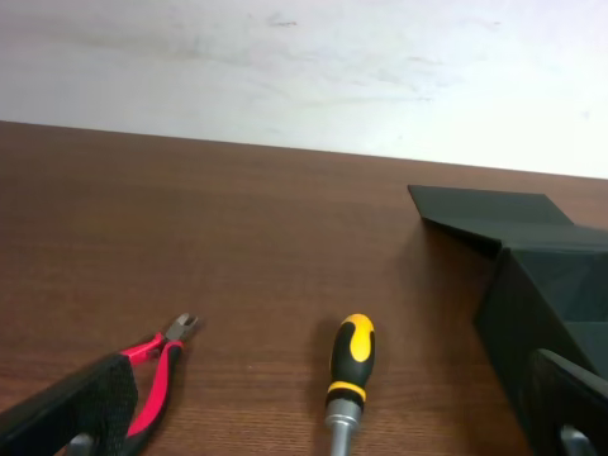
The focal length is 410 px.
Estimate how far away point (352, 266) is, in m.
0.400
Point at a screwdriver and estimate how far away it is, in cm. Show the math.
Pixel: (354, 342)
Opposite edges: (330, 383), (364, 387)
Span in the image = sqrt((364 - 330)^2 + (387 - 383)^2) = 34 px
Physical span: about 2.2 cm
Distance = focal length * physical span / span in the image = 410 * 2.2 / 34 = 26.5 cm
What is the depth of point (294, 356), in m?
0.302
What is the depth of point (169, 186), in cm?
48.5
